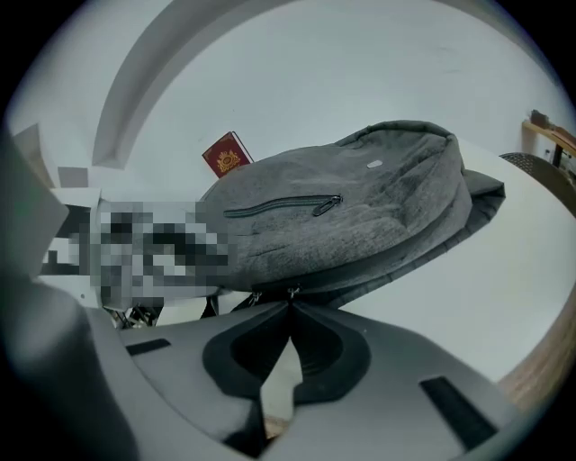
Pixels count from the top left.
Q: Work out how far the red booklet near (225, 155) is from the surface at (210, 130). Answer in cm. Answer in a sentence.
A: The red booklet near (225, 155) and the surface at (210, 130) sit about 12.6 centimeters from each other.
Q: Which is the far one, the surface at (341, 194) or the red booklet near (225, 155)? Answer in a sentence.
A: Looking at the surface at (341, 194) and the red booklet near (225, 155), the one further back is the red booklet near (225, 155).
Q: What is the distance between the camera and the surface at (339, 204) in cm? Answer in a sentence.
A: The scene depth at the surface at (339, 204) is 14.1 centimeters.
